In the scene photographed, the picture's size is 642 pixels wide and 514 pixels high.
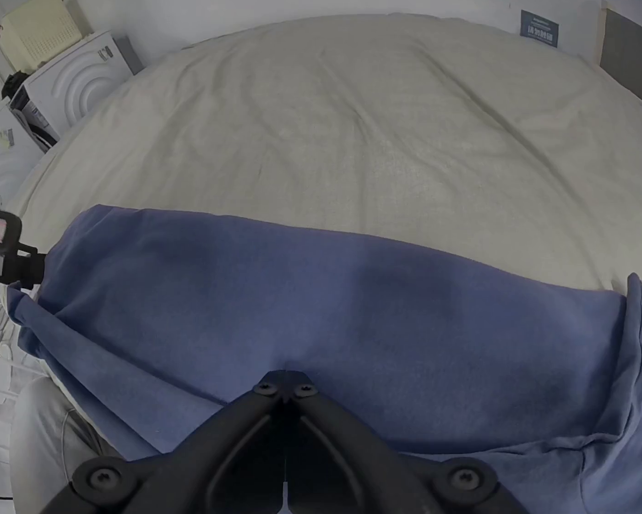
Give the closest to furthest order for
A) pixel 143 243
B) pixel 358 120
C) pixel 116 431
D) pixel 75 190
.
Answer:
1. pixel 116 431
2. pixel 143 243
3. pixel 358 120
4. pixel 75 190

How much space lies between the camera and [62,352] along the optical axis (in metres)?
0.12

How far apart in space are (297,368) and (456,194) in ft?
0.51

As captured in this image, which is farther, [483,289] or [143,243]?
[143,243]

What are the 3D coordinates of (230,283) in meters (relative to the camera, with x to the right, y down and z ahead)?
(-0.053, 0.016, 0.146)

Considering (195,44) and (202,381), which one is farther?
(195,44)

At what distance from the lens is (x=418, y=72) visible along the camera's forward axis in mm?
275

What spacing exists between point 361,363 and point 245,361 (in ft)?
0.19

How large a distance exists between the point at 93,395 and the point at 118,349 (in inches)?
1.51

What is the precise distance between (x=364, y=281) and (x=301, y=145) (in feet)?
0.47

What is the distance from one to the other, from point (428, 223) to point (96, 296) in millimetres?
257

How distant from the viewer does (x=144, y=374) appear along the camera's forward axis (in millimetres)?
115

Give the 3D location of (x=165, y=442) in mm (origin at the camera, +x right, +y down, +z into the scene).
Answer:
(-76, 96, 94)

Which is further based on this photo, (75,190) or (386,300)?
(75,190)

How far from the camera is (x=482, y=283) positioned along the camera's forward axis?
4.97 inches

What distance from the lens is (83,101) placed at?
69.4 centimetres

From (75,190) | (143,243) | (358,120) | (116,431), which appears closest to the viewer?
(116,431)

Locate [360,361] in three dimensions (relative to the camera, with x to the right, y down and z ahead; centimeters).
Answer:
(1.9, 4.8, 11.5)

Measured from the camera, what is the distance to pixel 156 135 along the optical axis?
0.29 metres

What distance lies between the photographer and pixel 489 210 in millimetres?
160

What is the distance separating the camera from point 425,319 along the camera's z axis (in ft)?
0.40

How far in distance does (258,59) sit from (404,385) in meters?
0.53

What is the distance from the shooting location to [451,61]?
0.29 meters
